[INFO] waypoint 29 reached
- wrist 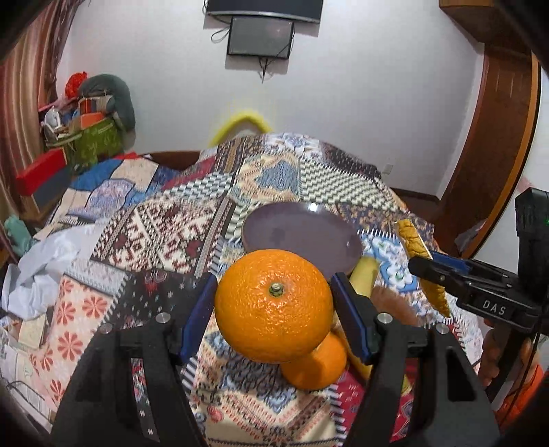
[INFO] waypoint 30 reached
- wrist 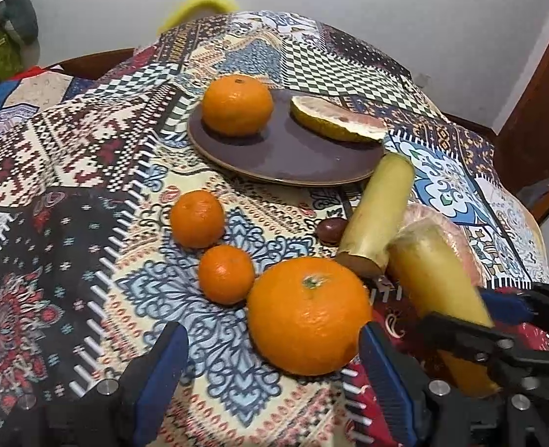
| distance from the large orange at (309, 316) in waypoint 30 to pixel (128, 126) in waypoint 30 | 0.240 m |
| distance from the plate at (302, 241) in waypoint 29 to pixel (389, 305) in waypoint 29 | 0.172 m |
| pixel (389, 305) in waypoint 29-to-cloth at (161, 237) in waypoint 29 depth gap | 0.067 m |
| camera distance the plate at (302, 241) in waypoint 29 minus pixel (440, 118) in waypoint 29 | -0.980 m |
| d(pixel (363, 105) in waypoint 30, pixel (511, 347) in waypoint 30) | 0.373 m |
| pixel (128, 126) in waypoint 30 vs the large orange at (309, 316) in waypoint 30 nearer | the large orange at (309, 316) in waypoint 30 |
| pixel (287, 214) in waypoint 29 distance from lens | 0.384 m |
